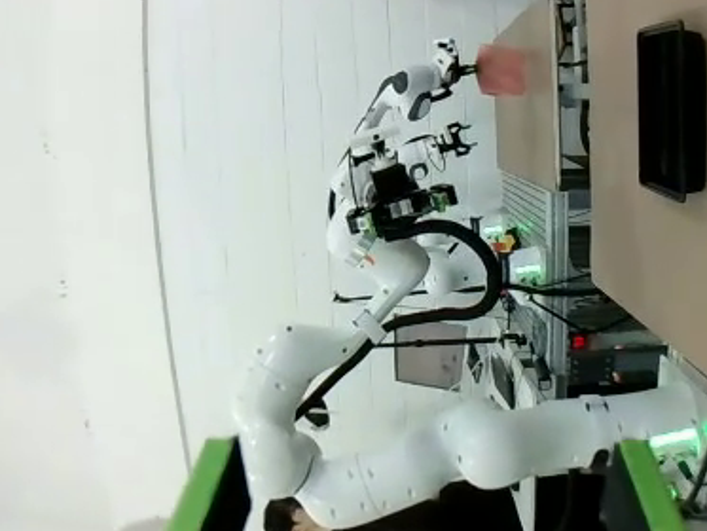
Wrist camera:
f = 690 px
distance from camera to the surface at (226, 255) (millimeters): 3846
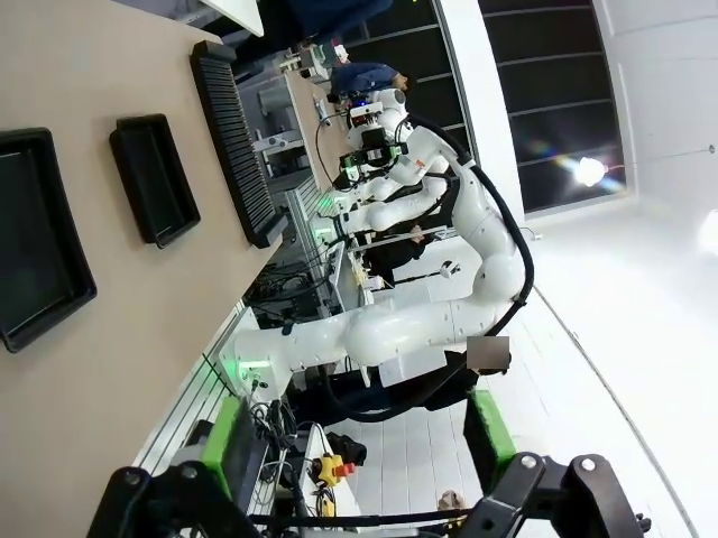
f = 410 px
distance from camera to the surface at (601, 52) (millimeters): 4253
